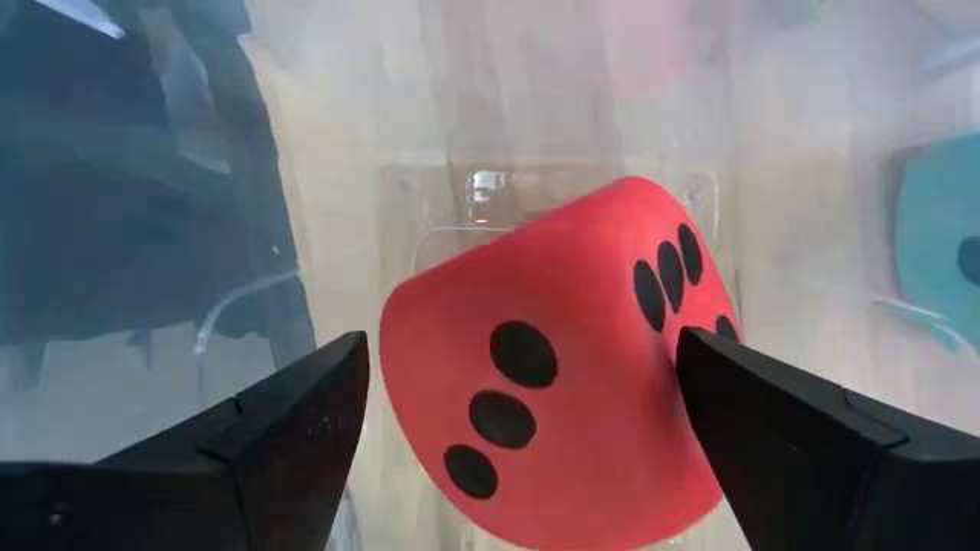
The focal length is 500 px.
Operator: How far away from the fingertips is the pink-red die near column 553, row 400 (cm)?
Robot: 1.0 cm
